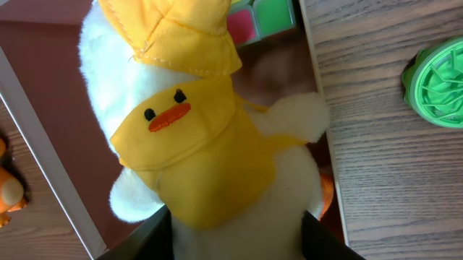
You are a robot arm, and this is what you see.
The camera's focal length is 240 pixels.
How far should the hand move laterally to line up with the duck at (195, 123), in centimeters?
=> Around 1.0 cm to the left.
Check the wrist cam and decide if the hand goes up or down to aim at the duck at (195, 123).
=> Up from the camera's view.
